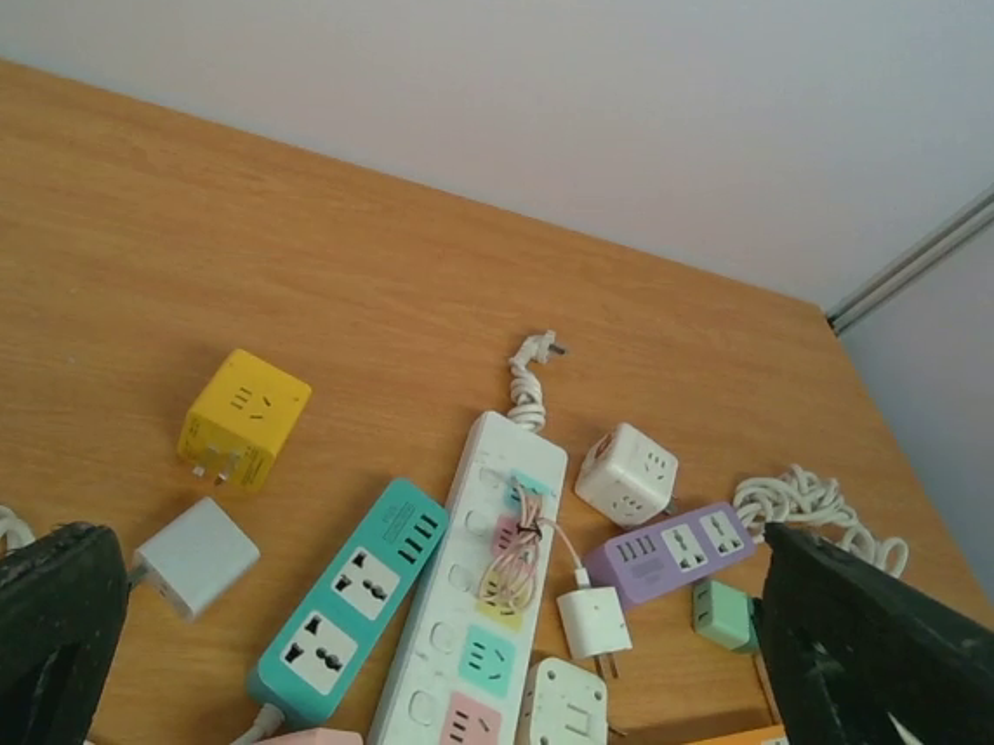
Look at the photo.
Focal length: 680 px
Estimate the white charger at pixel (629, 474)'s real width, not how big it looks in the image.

Approximately 0.072 m

